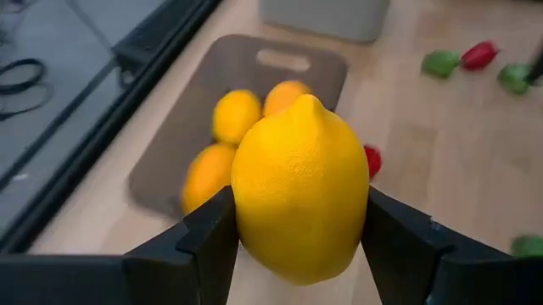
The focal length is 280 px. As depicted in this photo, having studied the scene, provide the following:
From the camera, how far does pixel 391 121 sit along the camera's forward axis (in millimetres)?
316

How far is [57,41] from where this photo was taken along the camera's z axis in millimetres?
1702

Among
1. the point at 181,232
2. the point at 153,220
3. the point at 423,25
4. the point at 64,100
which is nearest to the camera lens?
the point at 181,232

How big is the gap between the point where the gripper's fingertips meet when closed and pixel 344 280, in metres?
0.167

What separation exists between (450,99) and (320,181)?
12.78 inches

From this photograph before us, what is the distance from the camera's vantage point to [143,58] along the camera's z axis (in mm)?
750

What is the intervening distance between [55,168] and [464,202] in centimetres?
42.5

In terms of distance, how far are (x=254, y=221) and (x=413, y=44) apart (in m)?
0.390

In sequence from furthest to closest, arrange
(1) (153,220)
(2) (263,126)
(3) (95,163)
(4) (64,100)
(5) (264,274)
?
1. (4) (64,100)
2. (3) (95,163)
3. (1) (153,220)
4. (5) (264,274)
5. (2) (263,126)

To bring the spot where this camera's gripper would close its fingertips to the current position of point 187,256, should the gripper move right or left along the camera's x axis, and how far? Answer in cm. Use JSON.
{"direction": "left", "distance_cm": 2.8}

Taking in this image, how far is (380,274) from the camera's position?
8.5 cm

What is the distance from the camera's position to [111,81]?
149.2 centimetres

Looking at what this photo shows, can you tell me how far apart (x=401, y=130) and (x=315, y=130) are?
0.865 feet

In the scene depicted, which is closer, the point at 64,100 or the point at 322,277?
the point at 322,277

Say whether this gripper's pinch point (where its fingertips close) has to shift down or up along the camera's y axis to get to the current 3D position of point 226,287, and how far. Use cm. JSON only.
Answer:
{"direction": "down", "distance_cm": 2.2}

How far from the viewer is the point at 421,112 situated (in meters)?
0.320

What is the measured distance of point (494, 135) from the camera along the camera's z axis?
29.9cm

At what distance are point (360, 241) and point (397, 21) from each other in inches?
15.99

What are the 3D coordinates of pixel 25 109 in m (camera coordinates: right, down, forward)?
(-1.309, -0.241, 1.432)

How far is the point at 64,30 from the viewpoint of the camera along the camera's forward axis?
68.97 inches

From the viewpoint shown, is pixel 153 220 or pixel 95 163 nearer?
pixel 153 220

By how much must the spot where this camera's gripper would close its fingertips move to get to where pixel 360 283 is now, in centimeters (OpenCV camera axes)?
(6.5, 9.2, 12.9)

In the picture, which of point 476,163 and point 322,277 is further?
point 476,163

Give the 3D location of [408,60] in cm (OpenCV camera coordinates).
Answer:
(17.8, -12.5, 36.0)

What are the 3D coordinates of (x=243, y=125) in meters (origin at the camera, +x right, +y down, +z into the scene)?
(-0.030, -0.029, 0.265)

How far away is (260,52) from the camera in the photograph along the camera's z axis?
0.977 feet

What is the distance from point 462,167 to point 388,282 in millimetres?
262
